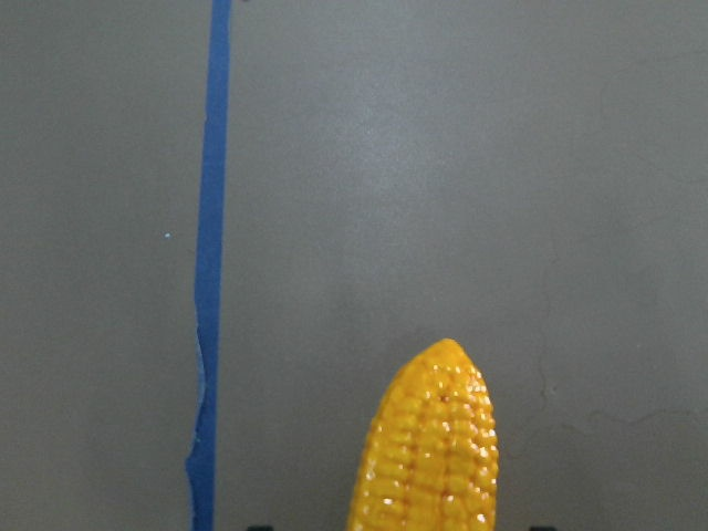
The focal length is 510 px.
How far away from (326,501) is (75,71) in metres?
0.220

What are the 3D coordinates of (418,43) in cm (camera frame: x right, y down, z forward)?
(3.2, -10.7, 24.9)

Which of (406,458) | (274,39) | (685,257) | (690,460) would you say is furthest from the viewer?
(274,39)

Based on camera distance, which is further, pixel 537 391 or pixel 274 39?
pixel 274 39

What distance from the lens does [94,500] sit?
0.564 ft

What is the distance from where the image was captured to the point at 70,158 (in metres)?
0.220

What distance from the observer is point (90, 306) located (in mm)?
195

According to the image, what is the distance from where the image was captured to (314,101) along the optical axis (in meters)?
0.234

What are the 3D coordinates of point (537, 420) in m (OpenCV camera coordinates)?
(0.065, 0.056, 0.182)

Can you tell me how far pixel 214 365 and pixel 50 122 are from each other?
5.41 inches

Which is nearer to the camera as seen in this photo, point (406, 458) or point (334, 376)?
point (406, 458)

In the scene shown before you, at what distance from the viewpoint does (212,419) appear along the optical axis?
0.181 metres

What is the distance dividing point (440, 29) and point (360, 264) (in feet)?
0.439

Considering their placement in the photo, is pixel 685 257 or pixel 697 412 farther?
pixel 685 257

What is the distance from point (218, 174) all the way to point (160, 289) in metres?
0.055

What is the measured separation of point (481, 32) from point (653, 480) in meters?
0.209

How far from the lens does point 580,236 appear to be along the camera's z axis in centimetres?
20.9

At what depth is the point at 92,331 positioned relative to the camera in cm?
19.2

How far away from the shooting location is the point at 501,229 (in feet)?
0.689

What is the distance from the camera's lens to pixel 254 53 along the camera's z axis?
244 mm

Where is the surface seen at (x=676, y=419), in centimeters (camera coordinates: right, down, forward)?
(11.6, 5.6, 18.3)

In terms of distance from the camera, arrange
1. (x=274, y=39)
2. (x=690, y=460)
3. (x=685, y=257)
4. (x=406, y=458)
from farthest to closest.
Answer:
1. (x=274, y=39)
2. (x=685, y=257)
3. (x=690, y=460)
4. (x=406, y=458)

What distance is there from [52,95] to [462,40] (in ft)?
0.641
